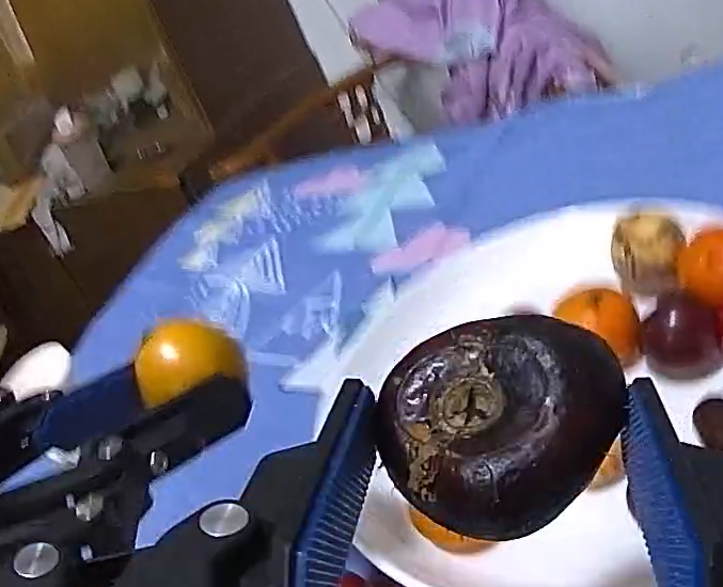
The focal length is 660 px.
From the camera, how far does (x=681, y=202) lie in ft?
1.286

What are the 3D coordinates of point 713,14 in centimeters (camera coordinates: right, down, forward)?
(67.9, -55.1, 107.6)

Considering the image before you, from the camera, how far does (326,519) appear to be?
0.312ft

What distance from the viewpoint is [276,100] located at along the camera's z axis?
1.431 meters

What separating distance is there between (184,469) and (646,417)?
372mm

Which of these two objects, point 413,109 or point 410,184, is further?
point 413,109

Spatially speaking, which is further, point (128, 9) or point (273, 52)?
point (273, 52)

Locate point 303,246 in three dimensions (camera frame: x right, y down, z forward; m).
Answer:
(-0.051, -0.041, 0.573)

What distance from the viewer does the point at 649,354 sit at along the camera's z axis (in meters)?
0.283

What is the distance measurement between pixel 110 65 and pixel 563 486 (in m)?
1.842

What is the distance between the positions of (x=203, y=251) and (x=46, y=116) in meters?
1.584

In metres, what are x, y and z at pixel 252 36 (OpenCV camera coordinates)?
(-0.258, -0.552, 1.363)

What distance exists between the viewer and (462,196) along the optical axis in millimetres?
512

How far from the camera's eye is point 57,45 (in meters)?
1.659

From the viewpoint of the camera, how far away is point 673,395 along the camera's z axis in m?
0.284

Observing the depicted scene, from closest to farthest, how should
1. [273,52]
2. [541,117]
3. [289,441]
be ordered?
[289,441] < [541,117] < [273,52]

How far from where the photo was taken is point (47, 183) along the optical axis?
143.4cm

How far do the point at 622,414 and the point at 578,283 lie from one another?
272mm

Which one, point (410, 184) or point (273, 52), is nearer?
point (410, 184)

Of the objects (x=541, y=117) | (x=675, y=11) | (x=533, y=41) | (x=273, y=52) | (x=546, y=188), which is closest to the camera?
(x=546, y=188)

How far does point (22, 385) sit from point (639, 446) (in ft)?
1.474

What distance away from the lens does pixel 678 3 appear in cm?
109.7

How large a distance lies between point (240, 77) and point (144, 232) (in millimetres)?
382
